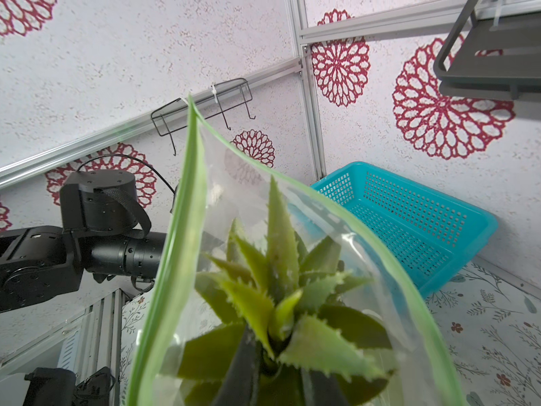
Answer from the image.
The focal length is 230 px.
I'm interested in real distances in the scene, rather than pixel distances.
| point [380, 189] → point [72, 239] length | 0.625 meters |
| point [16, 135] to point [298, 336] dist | 0.657 meters |
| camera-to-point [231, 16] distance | 0.544 meters |
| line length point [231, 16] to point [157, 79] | 0.226 meters |
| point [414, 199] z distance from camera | 0.524 meters |
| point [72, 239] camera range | 0.262 meters |
